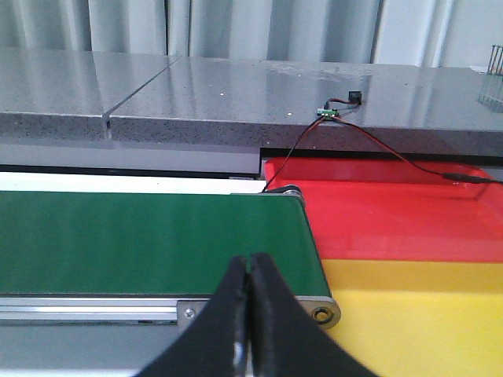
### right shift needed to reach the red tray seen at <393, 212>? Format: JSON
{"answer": true}

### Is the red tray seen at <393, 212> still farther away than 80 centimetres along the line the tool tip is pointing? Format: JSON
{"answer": false}

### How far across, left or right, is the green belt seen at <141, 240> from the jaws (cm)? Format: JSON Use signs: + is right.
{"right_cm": -9.5}

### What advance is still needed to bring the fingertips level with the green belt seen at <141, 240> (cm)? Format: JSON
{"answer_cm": 18.9}

